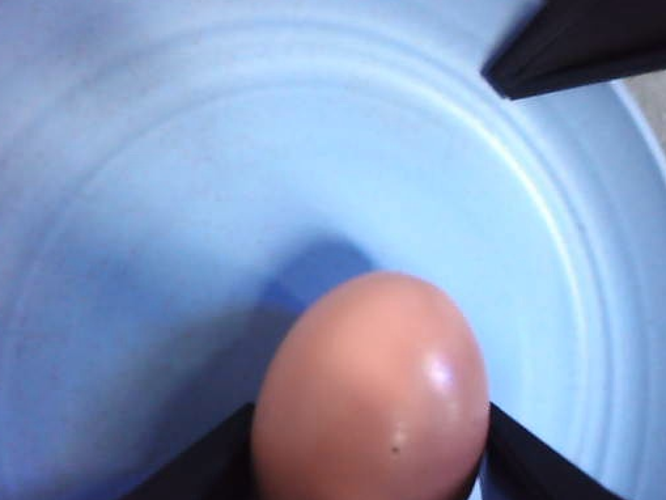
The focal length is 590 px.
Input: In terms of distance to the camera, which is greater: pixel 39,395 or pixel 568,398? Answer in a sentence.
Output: My answer is pixel 568,398.
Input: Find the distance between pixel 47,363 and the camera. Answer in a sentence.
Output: I'd say 11.9cm.
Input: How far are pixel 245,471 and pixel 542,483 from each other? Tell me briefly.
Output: Looks like 5.2cm.
